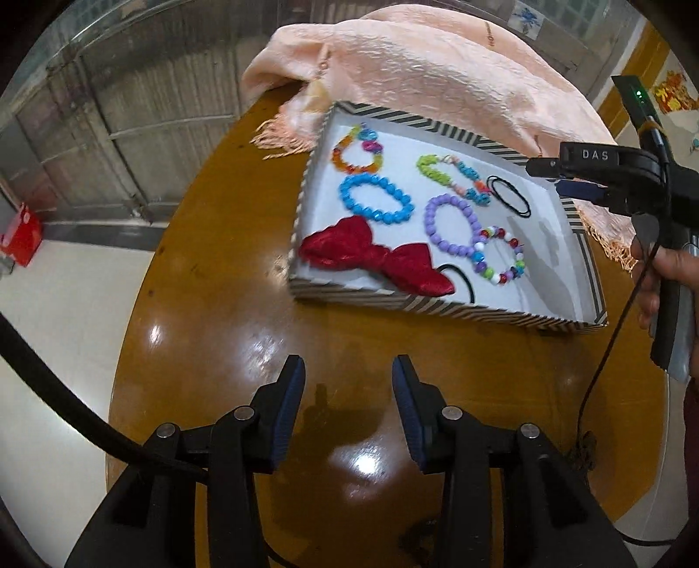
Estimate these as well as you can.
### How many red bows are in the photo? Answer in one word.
One

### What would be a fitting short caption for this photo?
Hair accessories and bracelets on a table

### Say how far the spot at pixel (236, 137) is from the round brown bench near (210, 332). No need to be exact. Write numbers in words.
Twenty-four centimetres

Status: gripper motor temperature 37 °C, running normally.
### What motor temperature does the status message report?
37 °C

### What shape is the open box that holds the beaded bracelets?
The box is rectangular.

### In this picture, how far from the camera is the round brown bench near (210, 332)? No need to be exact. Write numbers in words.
Eighteen centimetres

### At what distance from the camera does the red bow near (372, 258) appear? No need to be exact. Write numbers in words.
Nineteen centimetres

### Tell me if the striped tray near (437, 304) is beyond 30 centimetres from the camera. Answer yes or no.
No

